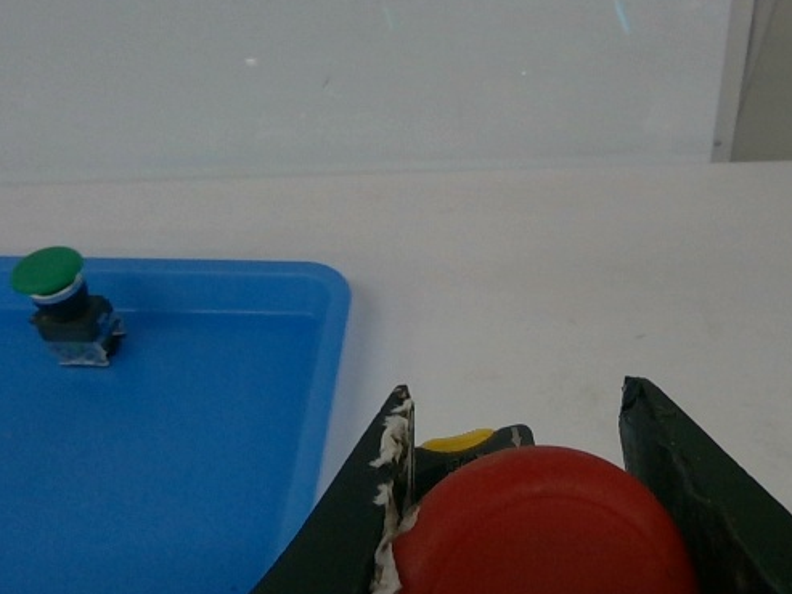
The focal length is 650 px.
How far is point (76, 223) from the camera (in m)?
0.51
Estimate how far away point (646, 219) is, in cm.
52.5
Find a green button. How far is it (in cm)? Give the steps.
Location: (48, 270)
Edges: (13, 270), (79, 270)
Size in pixels = 79 - 13 = 66 px
True size ~ 3.7 cm
Distance = focal length * true size / size in pixels = 650 * 3.7 / 66 = 36.4 cm
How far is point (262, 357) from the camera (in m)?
0.41
